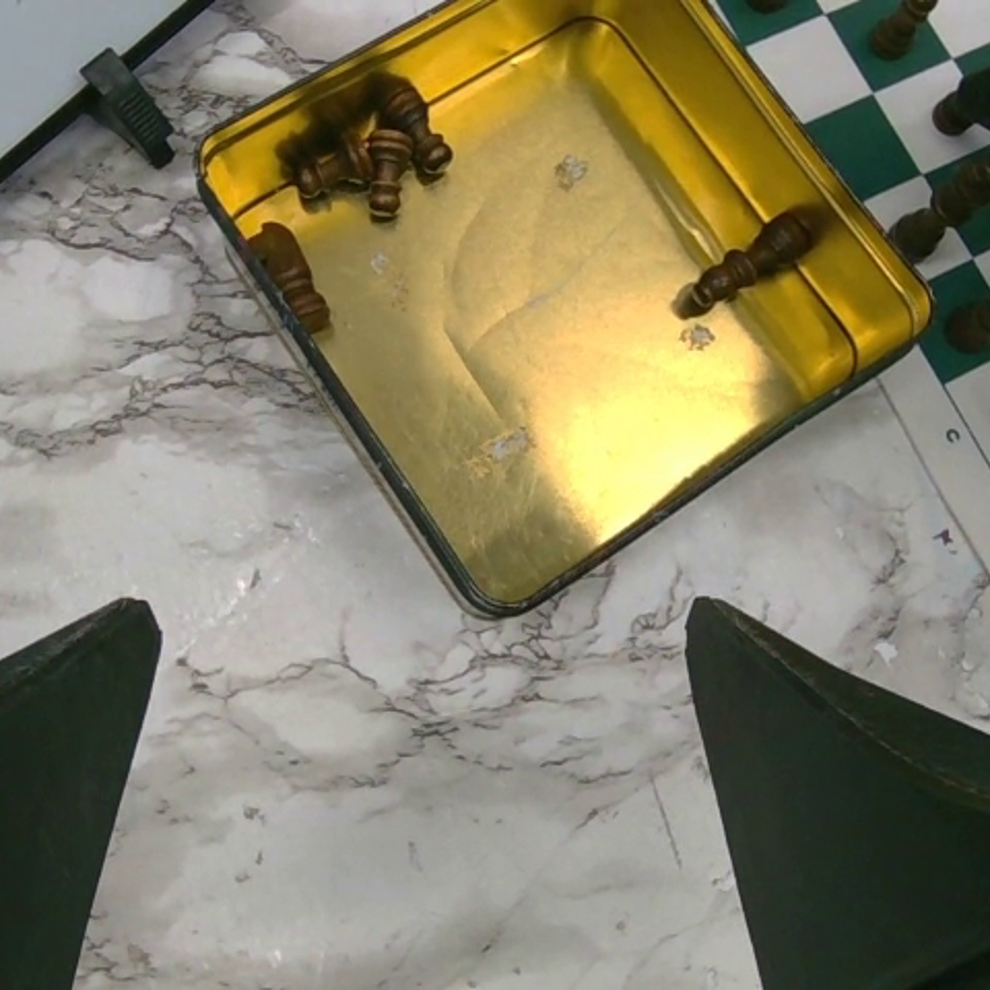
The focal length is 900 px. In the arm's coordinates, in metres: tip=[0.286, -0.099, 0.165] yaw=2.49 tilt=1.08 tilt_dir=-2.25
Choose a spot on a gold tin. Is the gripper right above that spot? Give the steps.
Gold tin: at (570, 415)
Going straight down, the gripper lands at: (414, 658)
Offset right in the picture ~ 0.054 m
Offset up in the picture ~ 0.083 m
Picture right, in the arm's axes = (cos(yaw), sin(yaw)) = (cos(2.49), sin(2.49)) = (-0.795, 0.606)
Picture up, in the arm's axes = (-sin(yaw), cos(yaw)) = (-0.606, -0.795)
Move = offset right * picture right + offset up * picture up = 0.054 * (-0.795, 0.606) + 0.083 * (-0.606, -0.795) = (-0.093, -0.033) m
Goal = tip + move = (0.286, -0.099) + (-0.093, -0.033) = (0.193, -0.132) m
Length of the move = sqrt((-0.093)**2 + (-0.033)**2) = 0.099 m
Lined up (within 0.02 m)? 0.099 >= 0.02, so no
